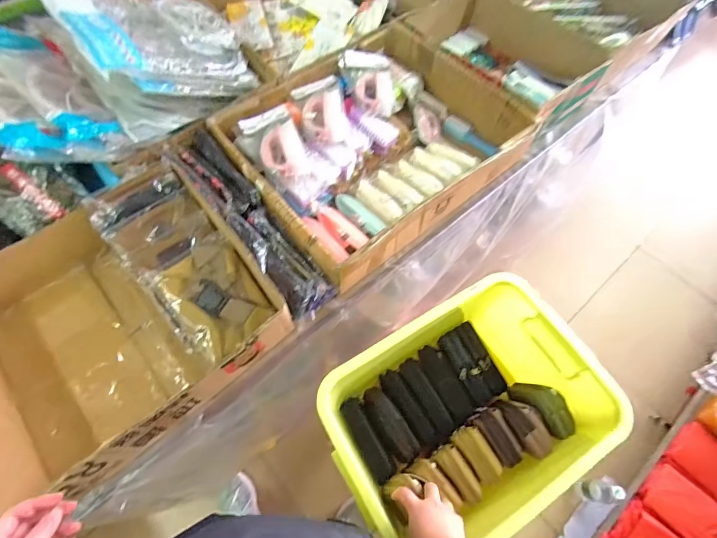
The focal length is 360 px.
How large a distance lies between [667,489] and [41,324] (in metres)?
1.58

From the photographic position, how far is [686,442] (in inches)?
43.73

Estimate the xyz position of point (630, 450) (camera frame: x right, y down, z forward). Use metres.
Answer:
(1.071, 0.714, 1.425)

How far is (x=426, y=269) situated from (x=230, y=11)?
39.70 inches

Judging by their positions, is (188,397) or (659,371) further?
(659,371)

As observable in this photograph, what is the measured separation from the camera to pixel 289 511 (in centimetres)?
118.5

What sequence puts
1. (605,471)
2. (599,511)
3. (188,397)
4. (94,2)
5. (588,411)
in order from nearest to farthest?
1. (188,397)
2. (588,411)
3. (94,2)
4. (599,511)
5. (605,471)

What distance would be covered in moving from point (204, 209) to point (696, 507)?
4.806 feet

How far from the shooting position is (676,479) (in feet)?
3.28

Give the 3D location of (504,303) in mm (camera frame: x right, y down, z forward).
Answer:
(341, 82, 848)

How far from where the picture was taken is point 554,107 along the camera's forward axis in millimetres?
892

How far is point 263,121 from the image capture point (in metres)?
0.84

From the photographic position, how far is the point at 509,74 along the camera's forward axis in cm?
105.8

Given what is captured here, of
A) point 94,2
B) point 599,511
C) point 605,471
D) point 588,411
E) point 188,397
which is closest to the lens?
point 188,397

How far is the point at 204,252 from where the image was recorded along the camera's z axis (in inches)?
27.05

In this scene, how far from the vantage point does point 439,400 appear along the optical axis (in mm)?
824

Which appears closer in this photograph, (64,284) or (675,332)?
(64,284)

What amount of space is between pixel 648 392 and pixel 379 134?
5.150 feet

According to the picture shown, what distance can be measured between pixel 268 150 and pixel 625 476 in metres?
1.74

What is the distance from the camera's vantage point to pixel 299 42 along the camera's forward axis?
3.503 ft

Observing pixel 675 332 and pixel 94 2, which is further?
pixel 675 332

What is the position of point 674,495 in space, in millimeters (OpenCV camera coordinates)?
(865, 620, 990)

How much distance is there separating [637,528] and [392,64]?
4.692 ft
